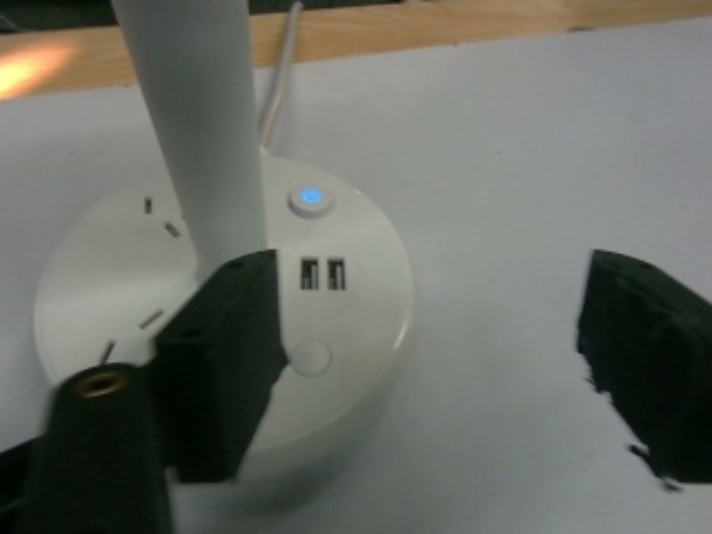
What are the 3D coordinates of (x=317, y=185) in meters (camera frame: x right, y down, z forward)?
(-0.014, -0.030, 0.181)

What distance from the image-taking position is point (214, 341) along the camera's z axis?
71mm

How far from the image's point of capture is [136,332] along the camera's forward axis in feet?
0.47

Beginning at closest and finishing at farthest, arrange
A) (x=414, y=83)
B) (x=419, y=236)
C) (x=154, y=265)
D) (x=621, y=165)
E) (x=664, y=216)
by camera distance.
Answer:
(x=154, y=265) → (x=419, y=236) → (x=664, y=216) → (x=621, y=165) → (x=414, y=83)

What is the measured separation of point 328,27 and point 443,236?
21.0 centimetres

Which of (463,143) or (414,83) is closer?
(463,143)

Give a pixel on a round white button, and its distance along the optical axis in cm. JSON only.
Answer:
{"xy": [310, 359], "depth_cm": 14.1}

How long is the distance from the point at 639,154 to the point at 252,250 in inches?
9.31

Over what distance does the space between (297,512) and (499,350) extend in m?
0.09

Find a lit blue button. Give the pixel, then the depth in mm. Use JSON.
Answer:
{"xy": [310, 199], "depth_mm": 176}

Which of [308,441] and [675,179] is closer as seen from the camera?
[308,441]

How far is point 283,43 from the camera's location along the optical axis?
0.30m

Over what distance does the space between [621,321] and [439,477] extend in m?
0.09

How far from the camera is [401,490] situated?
148mm

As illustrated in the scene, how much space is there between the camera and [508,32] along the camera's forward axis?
35.1 centimetres

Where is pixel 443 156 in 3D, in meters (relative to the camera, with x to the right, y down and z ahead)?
(0.045, -0.056, 0.244)

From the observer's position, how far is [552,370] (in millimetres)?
177

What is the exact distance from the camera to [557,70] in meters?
0.31

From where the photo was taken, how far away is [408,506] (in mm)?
145
